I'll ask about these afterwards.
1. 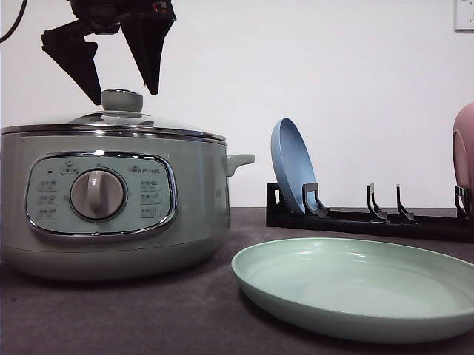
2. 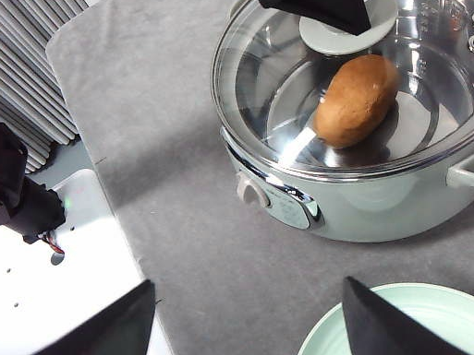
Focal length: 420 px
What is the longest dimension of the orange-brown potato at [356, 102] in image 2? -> 8.9 cm.
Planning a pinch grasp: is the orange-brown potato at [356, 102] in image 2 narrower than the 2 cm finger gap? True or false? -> False.
